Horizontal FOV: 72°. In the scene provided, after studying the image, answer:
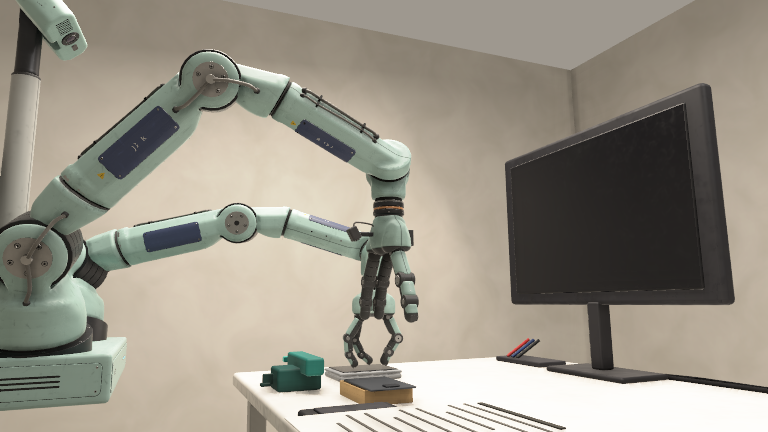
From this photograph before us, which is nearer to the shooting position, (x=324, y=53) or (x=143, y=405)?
(x=143, y=405)

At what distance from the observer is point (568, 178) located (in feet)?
5.884

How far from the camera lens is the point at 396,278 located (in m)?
0.942

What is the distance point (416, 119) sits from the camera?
387.6cm

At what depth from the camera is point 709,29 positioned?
3.393 meters

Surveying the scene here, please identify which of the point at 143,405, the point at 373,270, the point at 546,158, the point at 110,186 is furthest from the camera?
the point at 143,405

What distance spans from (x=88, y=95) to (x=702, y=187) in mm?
3079

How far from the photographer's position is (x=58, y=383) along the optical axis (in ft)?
2.803

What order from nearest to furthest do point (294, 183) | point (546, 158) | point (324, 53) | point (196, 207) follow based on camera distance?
point (546, 158) < point (196, 207) < point (294, 183) < point (324, 53)

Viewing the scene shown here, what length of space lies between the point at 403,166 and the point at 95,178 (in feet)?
1.718

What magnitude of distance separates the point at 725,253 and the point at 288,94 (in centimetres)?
111.2

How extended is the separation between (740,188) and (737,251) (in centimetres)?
37.3

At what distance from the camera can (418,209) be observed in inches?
148.49

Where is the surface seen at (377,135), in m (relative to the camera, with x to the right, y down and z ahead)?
(-0.012, -0.151, 1.003)

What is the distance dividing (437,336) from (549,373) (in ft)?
6.591

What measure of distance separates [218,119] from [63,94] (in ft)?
2.754

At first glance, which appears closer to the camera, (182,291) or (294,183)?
(182,291)

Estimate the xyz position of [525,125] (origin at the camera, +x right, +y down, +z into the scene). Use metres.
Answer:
(1.130, -0.723, 4.263)

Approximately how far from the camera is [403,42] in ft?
12.897

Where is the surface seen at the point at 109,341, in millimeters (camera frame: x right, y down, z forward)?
(-609, 279, 1185)

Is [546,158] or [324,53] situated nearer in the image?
[546,158]

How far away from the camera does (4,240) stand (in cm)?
82.7

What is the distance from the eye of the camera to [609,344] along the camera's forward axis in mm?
1641
